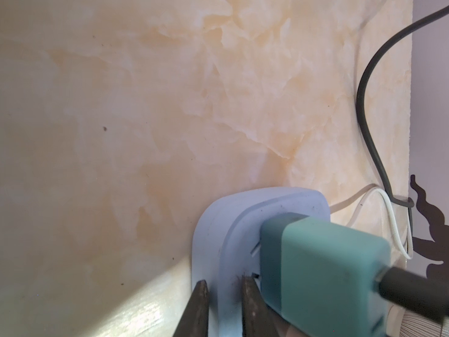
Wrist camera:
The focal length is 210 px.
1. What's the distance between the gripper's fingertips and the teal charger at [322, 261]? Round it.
0.05 m.
